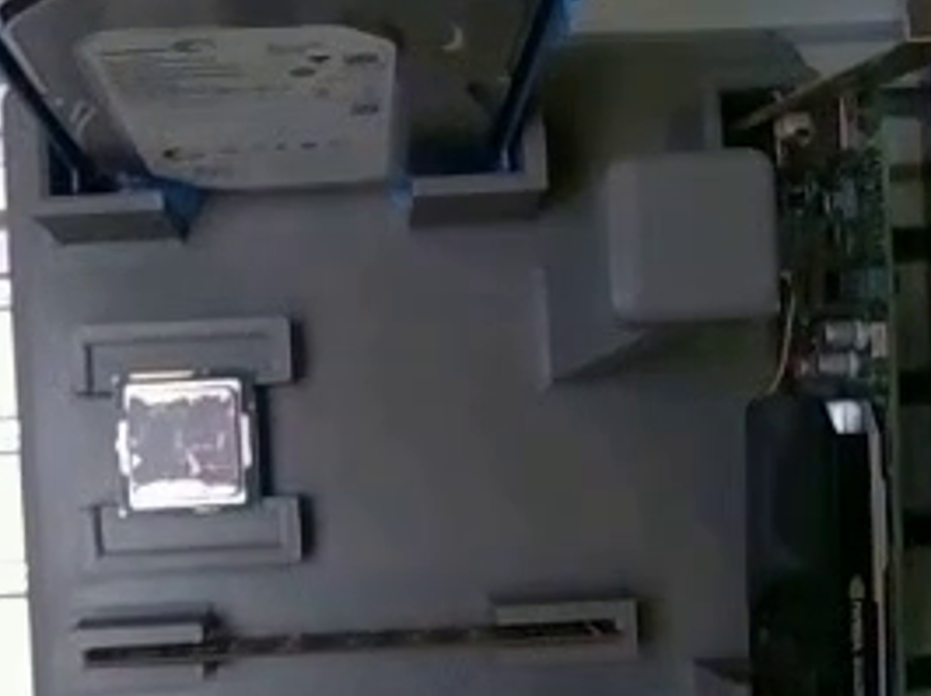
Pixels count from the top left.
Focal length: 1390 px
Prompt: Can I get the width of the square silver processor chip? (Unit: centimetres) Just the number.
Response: 3.5

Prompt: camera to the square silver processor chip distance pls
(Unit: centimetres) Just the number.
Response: 35.9

